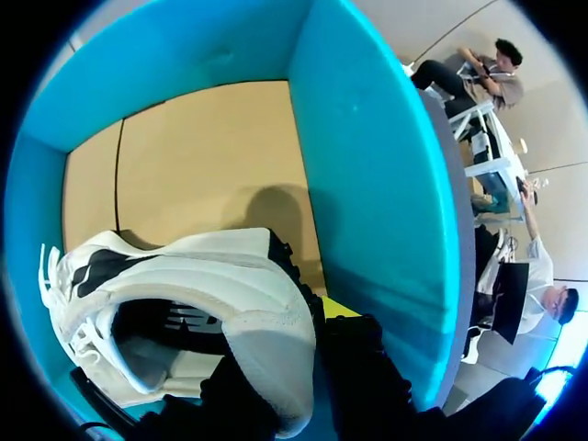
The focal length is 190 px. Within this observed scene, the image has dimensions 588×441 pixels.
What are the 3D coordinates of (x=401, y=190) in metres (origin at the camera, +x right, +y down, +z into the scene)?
(0.038, -0.014, 0.070)

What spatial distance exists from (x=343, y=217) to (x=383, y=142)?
2.39 inches

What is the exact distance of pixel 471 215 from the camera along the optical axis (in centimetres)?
26.6

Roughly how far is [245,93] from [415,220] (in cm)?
20.4

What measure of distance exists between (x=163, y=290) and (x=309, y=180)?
0.147 metres

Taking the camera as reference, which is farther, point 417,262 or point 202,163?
point 202,163

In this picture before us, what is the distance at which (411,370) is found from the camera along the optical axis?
70mm

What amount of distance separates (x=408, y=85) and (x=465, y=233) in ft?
1.053

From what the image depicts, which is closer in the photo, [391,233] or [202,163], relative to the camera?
[391,233]

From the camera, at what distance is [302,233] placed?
0.177 m

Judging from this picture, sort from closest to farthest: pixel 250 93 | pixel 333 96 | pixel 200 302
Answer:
pixel 200 302, pixel 333 96, pixel 250 93

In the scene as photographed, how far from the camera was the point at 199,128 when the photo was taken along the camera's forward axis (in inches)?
6.07

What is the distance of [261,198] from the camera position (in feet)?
0.555

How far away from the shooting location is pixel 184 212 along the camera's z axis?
0.151 m

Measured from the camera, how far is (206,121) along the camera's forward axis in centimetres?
15.6

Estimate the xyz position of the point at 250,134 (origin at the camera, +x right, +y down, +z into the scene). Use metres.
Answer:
(-0.055, -0.089, 0.168)

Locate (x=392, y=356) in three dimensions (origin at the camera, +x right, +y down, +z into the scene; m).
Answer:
(0.050, 0.076, 0.086)

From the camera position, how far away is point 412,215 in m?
0.067

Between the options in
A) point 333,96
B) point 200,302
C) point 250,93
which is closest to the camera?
point 200,302

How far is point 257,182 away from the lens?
0.554ft

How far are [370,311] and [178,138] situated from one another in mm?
224

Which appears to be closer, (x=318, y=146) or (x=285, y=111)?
(x=318, y=146)

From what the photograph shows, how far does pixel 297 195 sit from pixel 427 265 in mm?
135
